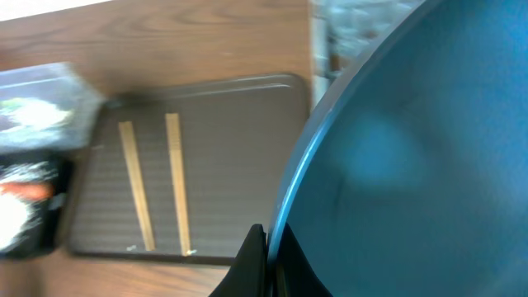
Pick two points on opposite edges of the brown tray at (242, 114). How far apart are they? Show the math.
Actual size ≈ 29.7 cm
Edges: (181, 261), (193, 85)
Size in the image = √((193 - 181)² + (261 - 85)²) = 176 px
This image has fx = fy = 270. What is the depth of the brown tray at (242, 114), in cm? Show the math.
Distance from the camera = focal length · actual size / size in the image = 270 · 29.7 / 176 = 45.6 cm
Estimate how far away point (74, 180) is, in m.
0.478
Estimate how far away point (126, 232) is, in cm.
41.7
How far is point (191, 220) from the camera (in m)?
0.398
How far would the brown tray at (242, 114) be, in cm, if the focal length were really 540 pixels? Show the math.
Distance from the camera = focal length · actual size / size in the image = 540 · 29.7 / 176 = 91.1 cm
